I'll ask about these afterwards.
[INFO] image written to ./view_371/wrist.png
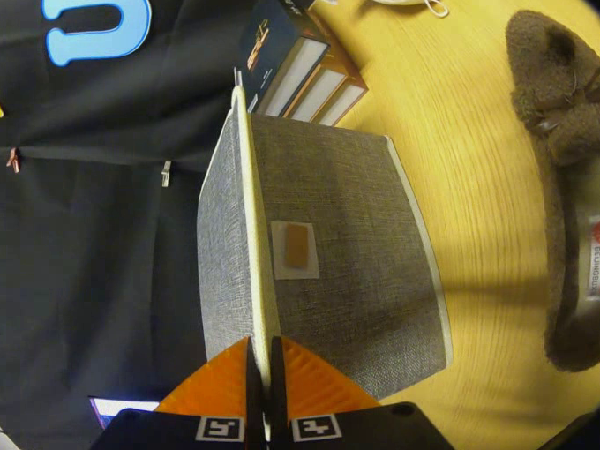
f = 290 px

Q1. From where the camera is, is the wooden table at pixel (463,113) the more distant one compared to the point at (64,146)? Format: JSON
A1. {"estimate": false}

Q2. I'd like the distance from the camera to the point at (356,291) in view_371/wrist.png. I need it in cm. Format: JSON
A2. {"estimate_cm": 19}

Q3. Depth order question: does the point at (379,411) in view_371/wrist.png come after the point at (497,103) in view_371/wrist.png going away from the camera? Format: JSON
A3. {"estimate": false}

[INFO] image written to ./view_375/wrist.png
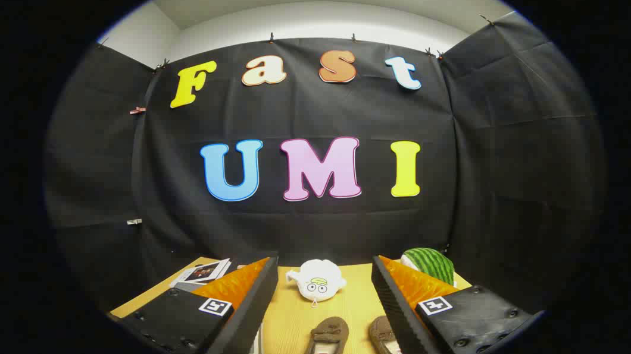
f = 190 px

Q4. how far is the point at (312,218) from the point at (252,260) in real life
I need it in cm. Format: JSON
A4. {"estimate_cm": 36}

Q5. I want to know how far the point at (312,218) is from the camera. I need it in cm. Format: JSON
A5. {"estimate_cm": 88}

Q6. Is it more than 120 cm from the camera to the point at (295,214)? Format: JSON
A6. {"estimate": false}

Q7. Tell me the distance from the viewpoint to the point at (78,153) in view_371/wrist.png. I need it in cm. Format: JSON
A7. {"estimate_cm": 88}

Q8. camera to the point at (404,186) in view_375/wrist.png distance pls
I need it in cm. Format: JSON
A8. {"estimate_cm": 89}

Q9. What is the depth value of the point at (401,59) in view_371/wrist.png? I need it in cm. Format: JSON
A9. {"estimate_cm": 27}

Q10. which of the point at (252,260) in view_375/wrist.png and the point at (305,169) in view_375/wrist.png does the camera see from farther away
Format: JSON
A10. {"estimate": "point at (305,169) in view_375/wrist.png"}

